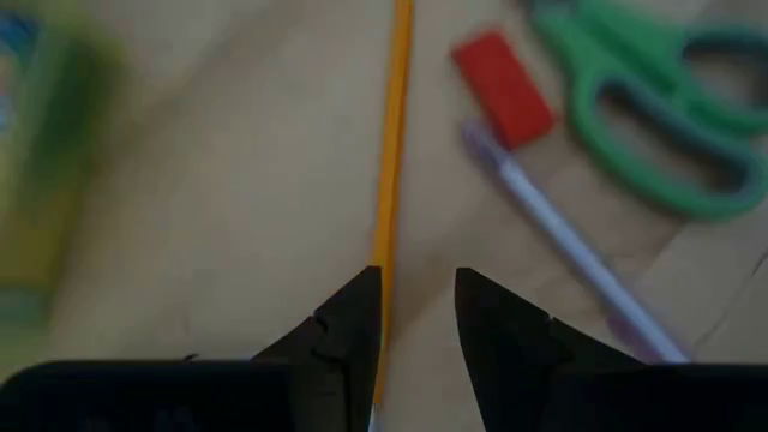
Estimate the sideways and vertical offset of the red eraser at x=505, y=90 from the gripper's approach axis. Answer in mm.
In gripper coordinates, pointing the fingers straight at the red eraser at x=505, y=90 calls for a shift of 36 mm to the right and 51 mm up.
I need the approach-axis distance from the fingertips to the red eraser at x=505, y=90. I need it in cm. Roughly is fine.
The approach-axis offset between the TCP and the red eraser at x=505, y=90 is 6 cm.
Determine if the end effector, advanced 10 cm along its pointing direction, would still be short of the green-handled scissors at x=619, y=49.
nope
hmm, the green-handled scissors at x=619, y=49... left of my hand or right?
From the hand's current position, the green-handled scissors at x=619, y=49 is to the right.
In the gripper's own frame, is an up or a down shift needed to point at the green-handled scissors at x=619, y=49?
In the gripper frame, pointing straight at the green-handled scissors at x=619, y=49 requires the gripper to move up.
